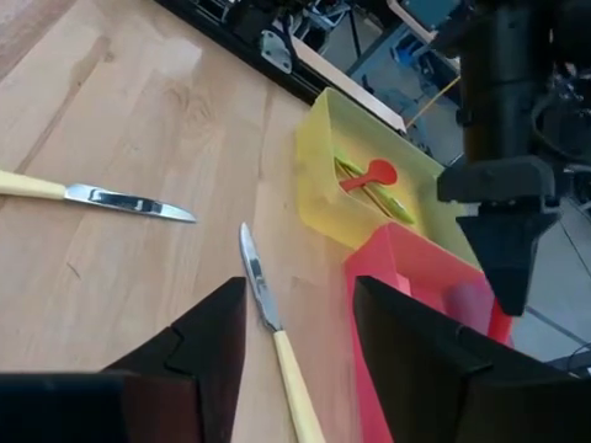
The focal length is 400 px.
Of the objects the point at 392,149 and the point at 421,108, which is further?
the point at 421,108

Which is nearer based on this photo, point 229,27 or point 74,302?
point 74,302

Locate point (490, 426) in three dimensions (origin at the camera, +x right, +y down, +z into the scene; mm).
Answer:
(26, 27, 55)

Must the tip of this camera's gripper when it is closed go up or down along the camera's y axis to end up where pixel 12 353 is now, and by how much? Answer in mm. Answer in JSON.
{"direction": "down", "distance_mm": 53}

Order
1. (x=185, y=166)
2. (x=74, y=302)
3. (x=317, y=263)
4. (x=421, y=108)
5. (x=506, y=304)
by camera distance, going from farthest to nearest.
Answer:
1. (x=421, y=108)
2. (x=317, y=263)
3. (x=185, y=166)
4. (x=506, y=304)
5. (x=74, y=302)

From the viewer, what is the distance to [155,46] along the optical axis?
429 mm

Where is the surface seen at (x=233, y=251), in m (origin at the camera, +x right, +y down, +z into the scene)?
(-0.055, 0.027, 0.347)

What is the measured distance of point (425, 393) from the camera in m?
0.071

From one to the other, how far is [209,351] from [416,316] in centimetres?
4.2

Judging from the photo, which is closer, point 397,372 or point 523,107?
point 397,372

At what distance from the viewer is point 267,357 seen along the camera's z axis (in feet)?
1.023

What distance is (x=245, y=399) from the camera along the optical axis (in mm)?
280

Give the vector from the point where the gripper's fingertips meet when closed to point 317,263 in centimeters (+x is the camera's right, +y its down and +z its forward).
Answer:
(2.0, 2.4, 30.2)

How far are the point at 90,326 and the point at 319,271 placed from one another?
22.9cm

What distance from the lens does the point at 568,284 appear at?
3734 millimetres

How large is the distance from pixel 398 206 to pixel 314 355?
285 millimetres

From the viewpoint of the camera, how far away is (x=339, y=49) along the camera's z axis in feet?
9.842

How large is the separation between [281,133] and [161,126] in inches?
6.73

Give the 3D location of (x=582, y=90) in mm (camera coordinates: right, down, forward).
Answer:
(184, -84, 272)

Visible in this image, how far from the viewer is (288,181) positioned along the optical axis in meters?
0.455

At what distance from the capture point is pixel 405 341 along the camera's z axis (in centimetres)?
7.8

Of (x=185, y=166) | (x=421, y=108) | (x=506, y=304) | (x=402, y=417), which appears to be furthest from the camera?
(x=421, y=108)

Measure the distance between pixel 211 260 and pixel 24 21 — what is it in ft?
0.868

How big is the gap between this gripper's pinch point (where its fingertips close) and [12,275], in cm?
20.3

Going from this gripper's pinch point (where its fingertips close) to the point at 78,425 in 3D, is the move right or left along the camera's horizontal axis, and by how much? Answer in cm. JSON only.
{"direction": "left", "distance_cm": 2.1}

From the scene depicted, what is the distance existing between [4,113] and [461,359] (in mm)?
330

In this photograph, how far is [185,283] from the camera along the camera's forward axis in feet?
0.975
